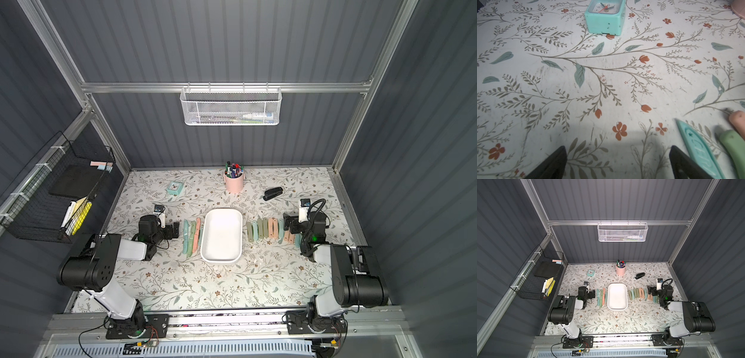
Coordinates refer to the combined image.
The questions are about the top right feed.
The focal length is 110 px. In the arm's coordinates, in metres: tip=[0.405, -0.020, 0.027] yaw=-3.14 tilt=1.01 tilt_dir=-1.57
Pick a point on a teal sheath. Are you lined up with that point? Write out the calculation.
Teal sheath: pixel (699, 148)
Going straight down, the gripper lands at: (617, 151)
Error right in the image ≈ 0.080 m
Error up in the image ≈ 0.002 m
Image right, in the arm's axes = (cos(yaw), sin(yaw)) = (cos(-3.14), sin(-3.14)) = (-1.000, -0.002)
Image up, in the arm's axes = (-sin(yaw), cos(yaw)) = (0.002, -1.000)
Move = error right * image right + error up * image up = 0.080 * (-1.000, -0.002) + 0.002 * (0.002, -1.000) = (-0.080, -0.002) m
Goal = tip + move = (0.405, -0.020) + (-0.080, -0.002) = (0.325, -0.022) m
Distance to move = sqrt((-0.080)^2 + (-0.002)^2) = 0.080 m
Lined up (within 0.02 m)? 0.080 >= 0.02, so no
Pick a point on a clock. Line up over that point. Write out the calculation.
Clock: pixel (605, 15)
Going straight down, the gripper lands at: (617, 151)
Error right in the image ≈ -0.019 m
Error up in the image ≈ 0.170 m
Image right, in the arm's axes = (cos(yaw), sin(yaw)) = (cos(-3.14), sin(-3.14)) = (-1.000, -0.002)
Image up, in the arm's axes = (-sin(yaw), cos(yaw)) = (0.002, -1.000)
Move = error right * image right + error up * image up = -0.019 * (-1.000, -0.002) + 0.170 * (0.002, -1.000) = (0.019, -0.170) m
Goal = tip + move = (0.405, -0.020) + (0.019, -0.170) = (0.424, -0.190) m
Distance to move = sqrt(0.019^2 + (-0.170)^2) = 0.171 m
Already lined up (within 0.02 m)? 0.171 >= 0.02, so no
